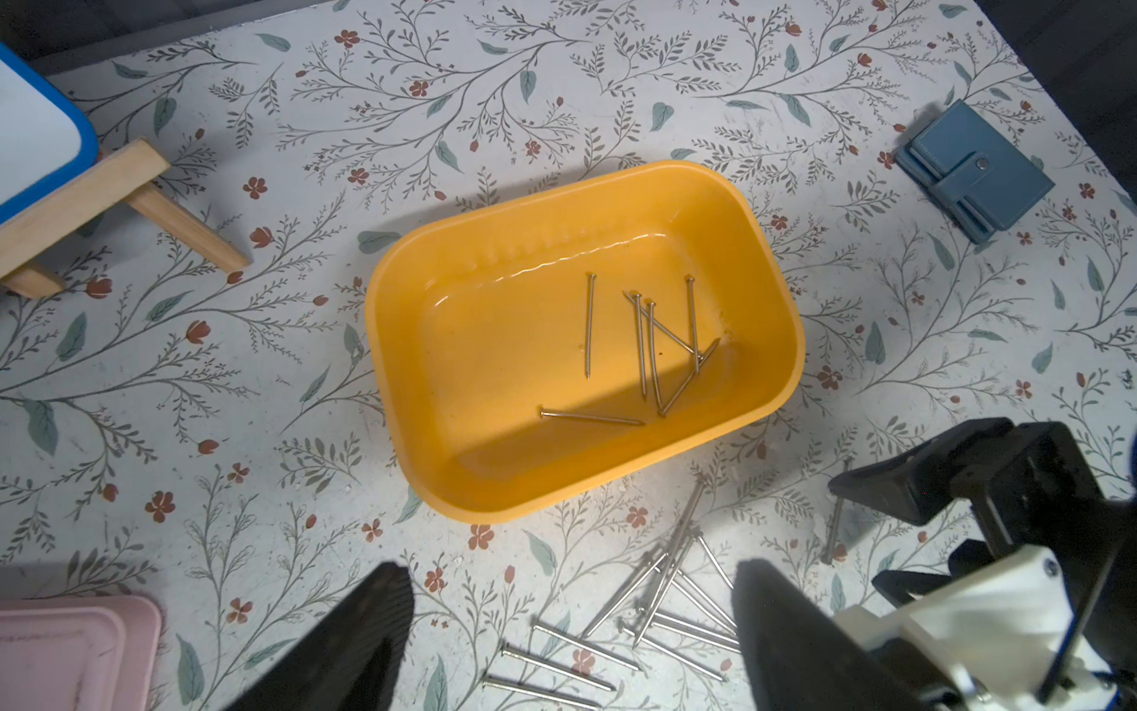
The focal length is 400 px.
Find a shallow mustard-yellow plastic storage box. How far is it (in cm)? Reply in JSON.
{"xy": [771, 307], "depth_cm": 25.1}
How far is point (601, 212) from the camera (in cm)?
27.5
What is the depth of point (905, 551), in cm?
27.8
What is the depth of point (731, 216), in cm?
26.3
